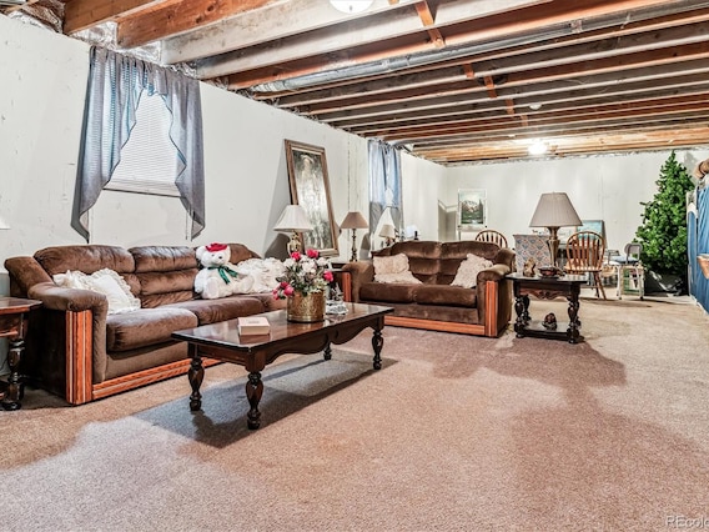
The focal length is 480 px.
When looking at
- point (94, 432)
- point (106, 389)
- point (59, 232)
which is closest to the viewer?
point (94, 432)

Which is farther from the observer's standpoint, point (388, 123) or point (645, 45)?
point (388, 123)

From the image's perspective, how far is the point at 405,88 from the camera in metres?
5.21

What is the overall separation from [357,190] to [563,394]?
4.99 m

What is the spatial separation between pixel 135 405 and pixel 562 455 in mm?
2354

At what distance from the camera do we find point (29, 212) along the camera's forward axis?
139 inches

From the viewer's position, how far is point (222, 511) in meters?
1.73

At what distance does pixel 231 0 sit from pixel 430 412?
3129 millimetres

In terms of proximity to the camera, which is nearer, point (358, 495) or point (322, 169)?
point (358, 495)

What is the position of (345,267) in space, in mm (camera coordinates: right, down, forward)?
(-108, 21, 5487)

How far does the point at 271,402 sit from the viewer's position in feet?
9.50

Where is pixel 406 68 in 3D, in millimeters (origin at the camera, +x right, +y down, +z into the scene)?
(478, -1830, 4481)

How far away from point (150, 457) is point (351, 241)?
17.8ft

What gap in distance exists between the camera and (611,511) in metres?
1.76

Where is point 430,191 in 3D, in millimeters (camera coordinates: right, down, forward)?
(1576, -1554, 10143)

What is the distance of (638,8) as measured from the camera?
3363 millimetres

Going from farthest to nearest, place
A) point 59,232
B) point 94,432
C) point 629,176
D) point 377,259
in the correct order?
1. point 629,176
2. point 377,259
3. point 59,232
4. point 94,432

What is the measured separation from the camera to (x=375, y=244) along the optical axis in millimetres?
7999

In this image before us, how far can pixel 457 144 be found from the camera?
28.4 feet

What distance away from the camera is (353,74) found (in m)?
4.67

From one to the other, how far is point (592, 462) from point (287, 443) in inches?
54.2

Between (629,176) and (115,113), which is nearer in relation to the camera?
(115,113)

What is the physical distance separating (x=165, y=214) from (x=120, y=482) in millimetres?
3066
